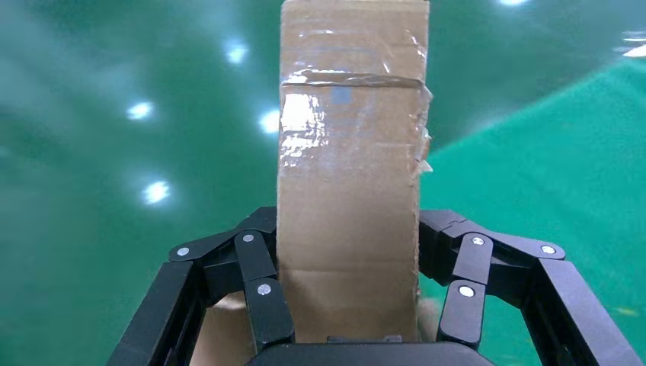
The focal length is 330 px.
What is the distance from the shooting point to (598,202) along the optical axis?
0.527m

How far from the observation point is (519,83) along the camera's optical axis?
63.5 centimetres

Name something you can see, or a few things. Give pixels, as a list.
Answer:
- box [350, 168]

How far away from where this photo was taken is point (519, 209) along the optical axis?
0.547 meters

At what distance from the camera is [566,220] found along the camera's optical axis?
1.726 feet

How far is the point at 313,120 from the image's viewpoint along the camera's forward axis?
0.396ft

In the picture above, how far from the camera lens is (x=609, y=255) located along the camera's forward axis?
0.501 metres

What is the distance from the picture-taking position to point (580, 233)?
1.694ft

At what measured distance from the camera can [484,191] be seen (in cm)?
57.1

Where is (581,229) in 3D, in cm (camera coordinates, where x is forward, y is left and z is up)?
(51.8, -40.7, -6.7)
